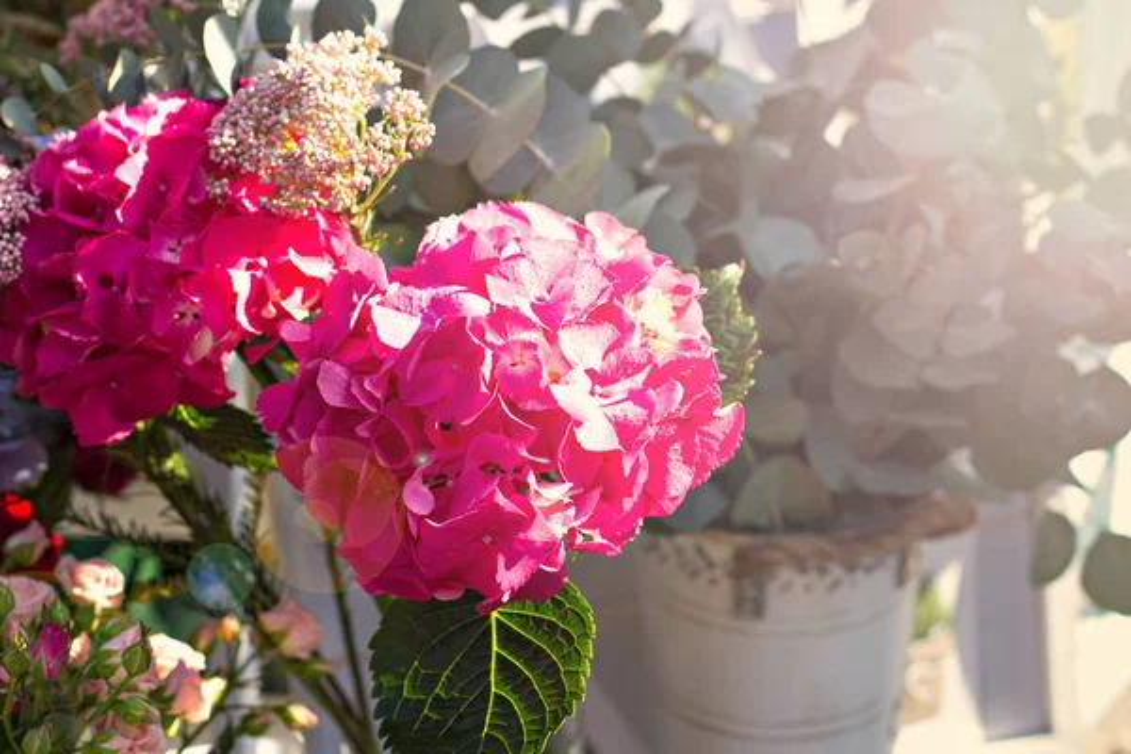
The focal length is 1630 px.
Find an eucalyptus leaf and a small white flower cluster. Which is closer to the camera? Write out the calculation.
Eucalyptus leaf: at (545, 142), depth ≈ 79.0 cm
Small white flower cluster: at (319, 127), depth ≈ 60.9 cm
Comparison: 60.9 < 79.0
Closer: small white flower cluster
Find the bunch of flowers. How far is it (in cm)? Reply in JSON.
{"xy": [502, 404], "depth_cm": 56.3}
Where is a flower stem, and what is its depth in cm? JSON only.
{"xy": [345, 626], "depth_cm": 76.1}
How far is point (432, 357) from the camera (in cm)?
56.7
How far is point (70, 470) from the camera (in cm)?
89.1
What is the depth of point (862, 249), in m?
0.878
